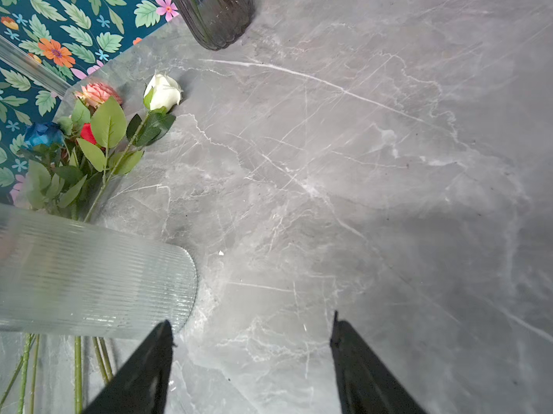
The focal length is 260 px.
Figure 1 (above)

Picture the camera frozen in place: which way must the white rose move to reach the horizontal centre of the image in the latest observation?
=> right
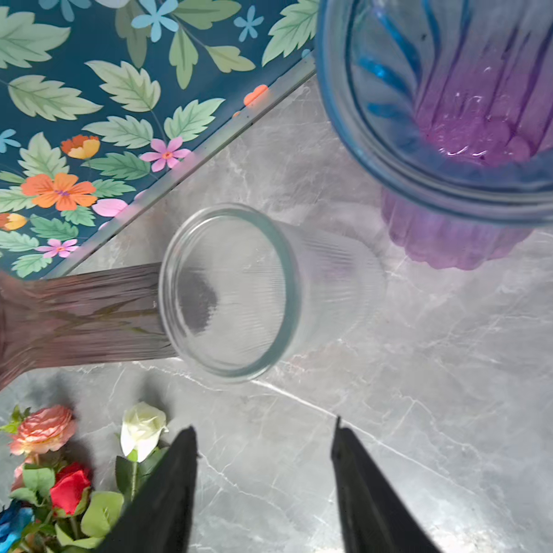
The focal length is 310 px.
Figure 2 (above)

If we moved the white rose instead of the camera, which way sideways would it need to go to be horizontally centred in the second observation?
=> right
